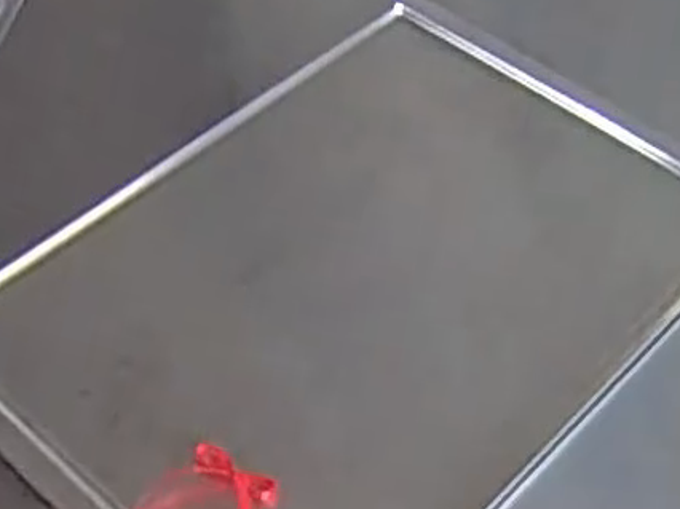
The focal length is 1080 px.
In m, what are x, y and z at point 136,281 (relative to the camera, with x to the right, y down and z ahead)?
(-0.126, 0.017, 0.679)

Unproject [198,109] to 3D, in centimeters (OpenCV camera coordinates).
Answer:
(-10.5, -10.9, 82.8)

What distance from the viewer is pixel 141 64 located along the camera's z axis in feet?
2.680

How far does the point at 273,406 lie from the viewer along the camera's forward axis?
63.4 cm

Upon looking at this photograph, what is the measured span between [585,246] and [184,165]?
0.891ft

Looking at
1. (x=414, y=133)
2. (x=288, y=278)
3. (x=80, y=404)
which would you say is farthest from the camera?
(x=414, y=133)

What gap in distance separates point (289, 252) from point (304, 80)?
0.493 ft

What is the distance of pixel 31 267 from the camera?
26.84 inches

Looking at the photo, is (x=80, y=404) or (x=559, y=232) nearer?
(x=80, y=404)

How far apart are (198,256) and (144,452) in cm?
14.3

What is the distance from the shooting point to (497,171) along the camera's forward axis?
74.0cm

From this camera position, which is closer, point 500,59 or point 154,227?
point 154,227

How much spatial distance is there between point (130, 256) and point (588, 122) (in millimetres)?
329

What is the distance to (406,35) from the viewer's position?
0.824 m

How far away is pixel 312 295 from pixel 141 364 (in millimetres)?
113

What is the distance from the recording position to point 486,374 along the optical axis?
64.8 cm

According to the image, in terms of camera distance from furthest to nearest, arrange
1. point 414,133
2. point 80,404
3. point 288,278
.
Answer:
1. point 414,133
2. point 288,278
3. point 80,404

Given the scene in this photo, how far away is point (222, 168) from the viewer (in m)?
0.732

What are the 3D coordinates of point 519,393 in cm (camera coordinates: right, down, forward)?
(10.7, 8.3, 63.8)

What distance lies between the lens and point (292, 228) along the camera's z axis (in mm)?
710

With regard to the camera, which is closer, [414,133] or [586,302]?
[586,302]

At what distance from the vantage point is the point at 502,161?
74.3 cm

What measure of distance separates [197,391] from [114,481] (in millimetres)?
74
